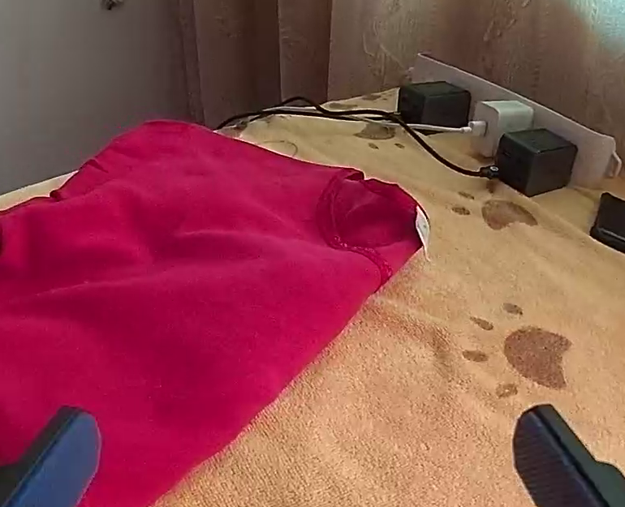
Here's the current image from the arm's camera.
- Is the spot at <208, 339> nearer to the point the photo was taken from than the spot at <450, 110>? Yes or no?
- yes
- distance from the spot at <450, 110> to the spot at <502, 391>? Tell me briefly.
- approx 313 millimetres
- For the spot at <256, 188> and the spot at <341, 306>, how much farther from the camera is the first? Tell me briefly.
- About 75 millimetres.
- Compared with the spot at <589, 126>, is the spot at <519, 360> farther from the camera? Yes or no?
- no
